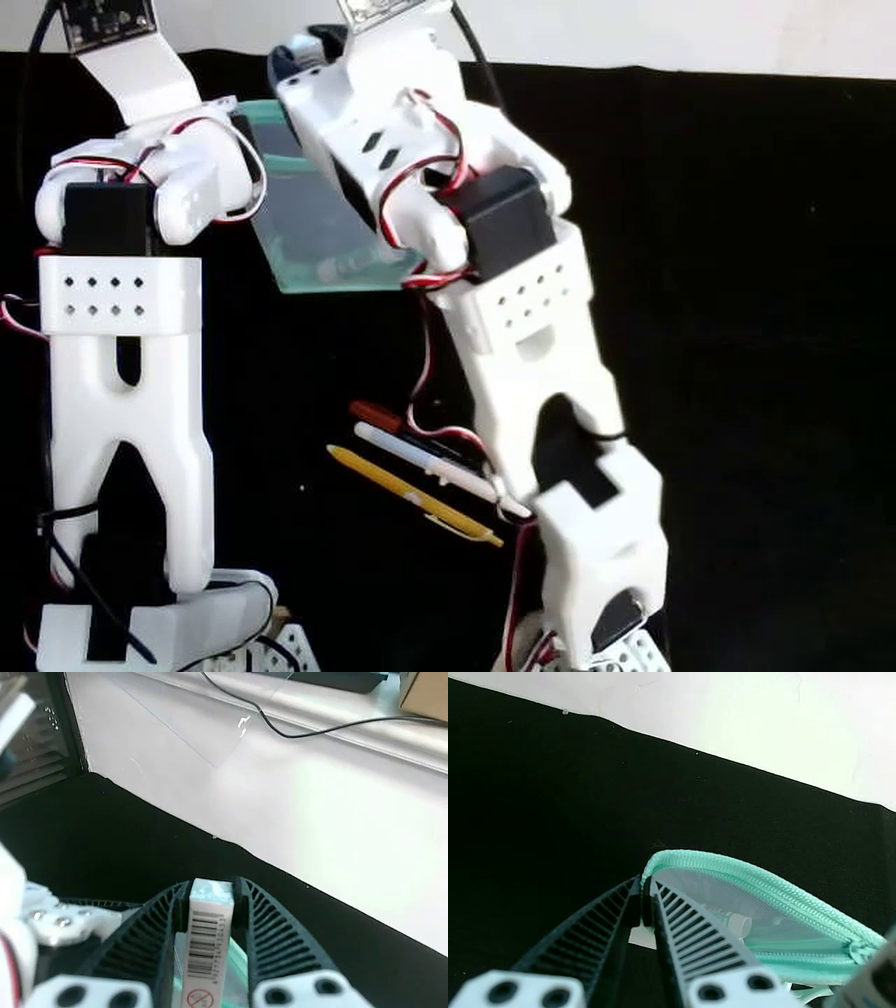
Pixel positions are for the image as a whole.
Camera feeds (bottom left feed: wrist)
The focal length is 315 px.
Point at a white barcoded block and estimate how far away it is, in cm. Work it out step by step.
Pixel: (204, 940)
Opposite edges: (186, 942), (228, 946)
Span in the image = √((228 − 186)² + (946 − 942)²) = 42 px
Actual span ≈ 1.6 cm
Distance from the camera = focal length × actual span ÷ span in the image = 315 × 1.6 ÷ 42 = 12.0 cm
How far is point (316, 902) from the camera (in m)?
0.476
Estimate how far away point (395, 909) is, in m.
0.420
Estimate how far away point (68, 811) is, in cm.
56.1
